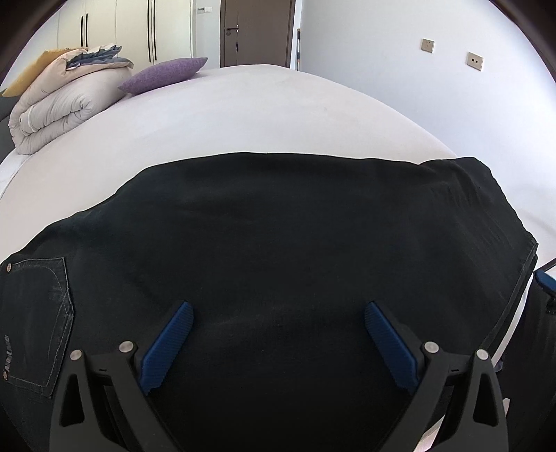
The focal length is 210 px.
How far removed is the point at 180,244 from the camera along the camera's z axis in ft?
0.413

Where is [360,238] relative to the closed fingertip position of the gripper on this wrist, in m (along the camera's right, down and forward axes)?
(0.058, -0.037, 0.010)

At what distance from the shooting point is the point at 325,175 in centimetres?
16.5

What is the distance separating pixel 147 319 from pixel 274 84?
551mm

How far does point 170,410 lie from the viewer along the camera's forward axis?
0.065 meters

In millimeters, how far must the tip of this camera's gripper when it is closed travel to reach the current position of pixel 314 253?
36

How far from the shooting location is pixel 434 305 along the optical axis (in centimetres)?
11.3

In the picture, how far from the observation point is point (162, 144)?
225 mm

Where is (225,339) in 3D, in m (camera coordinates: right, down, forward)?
(-0.027, 0.052, 0.102)

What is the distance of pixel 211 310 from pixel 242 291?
21mm

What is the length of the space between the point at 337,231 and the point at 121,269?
0.154 meters

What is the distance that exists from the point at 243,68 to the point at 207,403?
114.6cm

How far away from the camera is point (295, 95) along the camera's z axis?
1.160ft

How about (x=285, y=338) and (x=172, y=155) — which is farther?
(x=172, y=155)

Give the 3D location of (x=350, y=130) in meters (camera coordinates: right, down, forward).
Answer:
(0.095, -0.144, 0.240)

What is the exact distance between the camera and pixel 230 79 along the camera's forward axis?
51.8 cm

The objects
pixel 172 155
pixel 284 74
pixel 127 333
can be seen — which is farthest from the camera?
pixel 284 74

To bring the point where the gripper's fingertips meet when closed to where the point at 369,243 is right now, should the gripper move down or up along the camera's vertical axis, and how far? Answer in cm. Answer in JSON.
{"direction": "up", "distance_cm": 3.3}

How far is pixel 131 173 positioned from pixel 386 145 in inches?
11.93

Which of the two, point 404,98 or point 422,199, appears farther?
point 404,98

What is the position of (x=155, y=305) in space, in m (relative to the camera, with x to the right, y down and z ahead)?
(-0.070, 0.037, 0.105)

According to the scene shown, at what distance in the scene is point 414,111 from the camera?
2.681ft

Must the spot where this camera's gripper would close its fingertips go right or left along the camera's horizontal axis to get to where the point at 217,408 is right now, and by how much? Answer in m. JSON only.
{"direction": "left", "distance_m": 0.029}

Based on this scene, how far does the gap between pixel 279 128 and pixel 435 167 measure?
19.7 cm

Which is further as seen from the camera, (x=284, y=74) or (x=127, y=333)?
(x=284, y=74)

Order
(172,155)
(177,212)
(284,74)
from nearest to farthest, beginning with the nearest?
(177,212)
(172,155)
(284,74)

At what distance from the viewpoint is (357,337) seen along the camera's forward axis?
0.104 m
